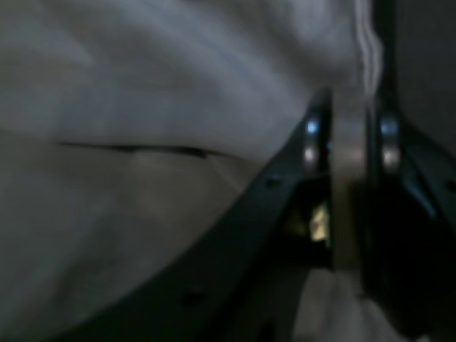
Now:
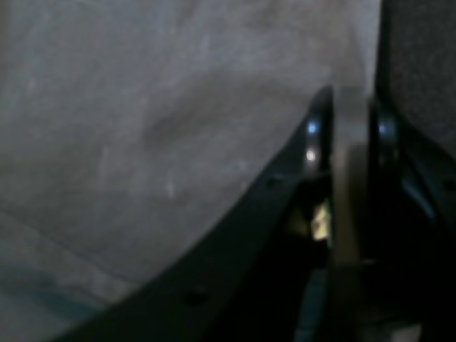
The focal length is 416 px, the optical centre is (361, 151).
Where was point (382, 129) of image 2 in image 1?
on the gripper
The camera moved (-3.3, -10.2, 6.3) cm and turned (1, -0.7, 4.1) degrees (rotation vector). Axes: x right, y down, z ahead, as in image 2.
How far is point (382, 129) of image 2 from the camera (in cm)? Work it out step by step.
Same point in image 1: it moves with the camera, so can't triangulate
Depth ≈ 9.8 cm
